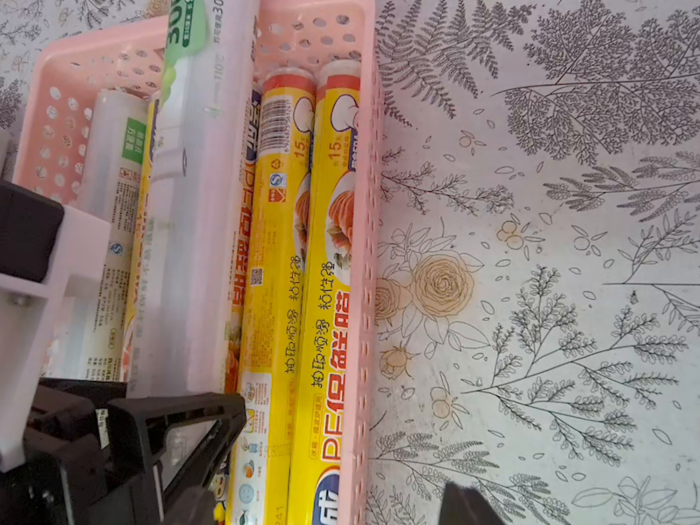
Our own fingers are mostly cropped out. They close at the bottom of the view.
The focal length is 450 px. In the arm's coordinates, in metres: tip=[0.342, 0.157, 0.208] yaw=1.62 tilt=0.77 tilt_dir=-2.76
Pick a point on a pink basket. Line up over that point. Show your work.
Pink basket: pixel (316, 23)
Where the gripper would land: (421, 438)
Gap right in the image ≈ -0.046 m
Gap up in the image ≈ 0.230 m
Image right, in the arm's axes = (cos(yaw), sin(yaw)) = (cos(1.62), sin(1.62)) = (-0.049, 0.999)
Image up, in the arm's axes = (-sin(yaw), cos(yaw)) = (-0.999, -0.049)
Move = gap right × image right + gap up × image up = -0.046 × (-0.049, 0.999) + 0.230 × (-0.999, -0.049) = (-0.228, -0.057) m
Goal = tip + move = (0.342, 0.157) + (-0.228, -0.057) = (0.114, 0.100) m
Distance to move = √((-0.228)² + (-0.057)²) = 0.235 m
Lined up already (within 0.02 m)? 0.235 ≥ 0.02, so no
